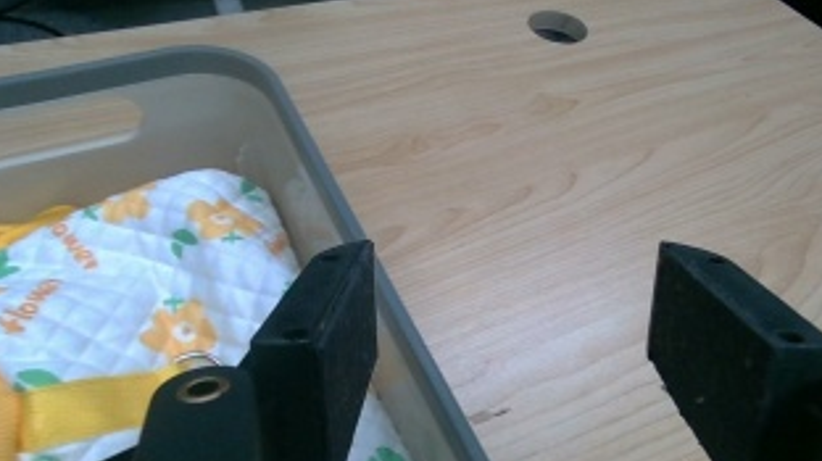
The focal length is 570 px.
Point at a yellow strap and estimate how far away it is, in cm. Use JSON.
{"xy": [77, 409], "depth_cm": 19.1}
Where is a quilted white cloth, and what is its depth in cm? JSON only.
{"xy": [148, 280], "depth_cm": 23.2}
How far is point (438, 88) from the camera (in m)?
0.394
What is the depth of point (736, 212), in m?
0.354
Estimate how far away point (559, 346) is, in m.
0.278
